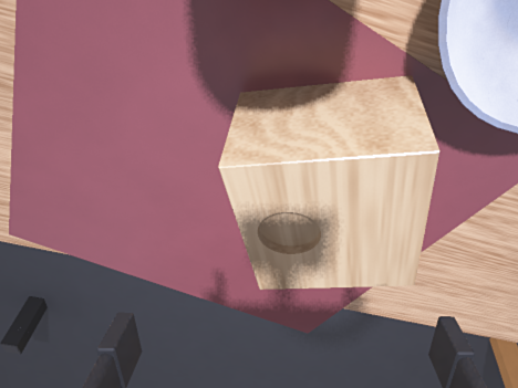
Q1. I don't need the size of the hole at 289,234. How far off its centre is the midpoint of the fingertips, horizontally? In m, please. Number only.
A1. 0.02

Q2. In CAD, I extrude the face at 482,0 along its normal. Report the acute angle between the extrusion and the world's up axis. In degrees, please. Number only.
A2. 36

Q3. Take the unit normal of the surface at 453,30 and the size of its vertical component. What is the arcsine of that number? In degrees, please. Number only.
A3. 31

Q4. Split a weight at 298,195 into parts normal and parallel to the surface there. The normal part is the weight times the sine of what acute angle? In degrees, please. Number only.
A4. 90

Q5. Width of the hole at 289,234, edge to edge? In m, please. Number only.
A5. 0.03

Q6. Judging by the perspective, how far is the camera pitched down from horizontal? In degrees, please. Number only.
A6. 47

